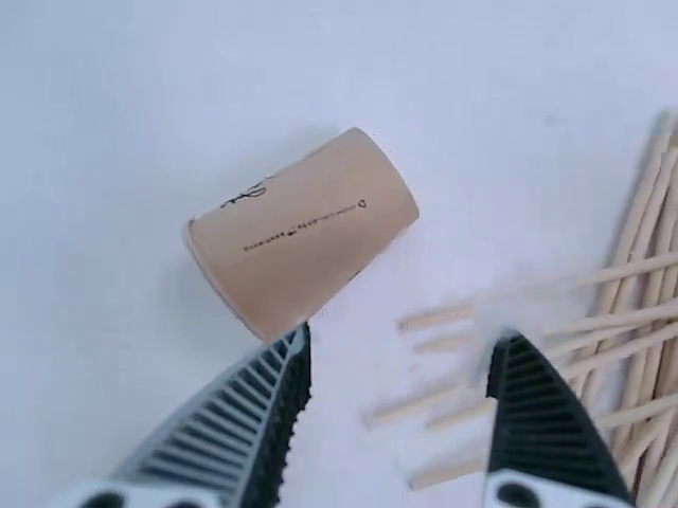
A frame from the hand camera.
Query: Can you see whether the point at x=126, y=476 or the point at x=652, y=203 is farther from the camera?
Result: The point at x=652, y=203
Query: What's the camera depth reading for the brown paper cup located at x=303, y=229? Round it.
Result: Approx. 19 cm
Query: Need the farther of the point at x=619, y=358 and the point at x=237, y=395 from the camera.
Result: The point at x=619, y=358
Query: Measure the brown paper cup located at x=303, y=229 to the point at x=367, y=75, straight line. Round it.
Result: Approx. 10 cm
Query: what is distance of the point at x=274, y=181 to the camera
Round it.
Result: Approx. 20 cm
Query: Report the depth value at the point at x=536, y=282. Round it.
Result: Approx. 23 cm
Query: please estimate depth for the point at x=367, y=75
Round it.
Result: Approx. 25 cm
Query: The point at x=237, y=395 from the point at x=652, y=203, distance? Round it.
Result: Approx. 20 cm
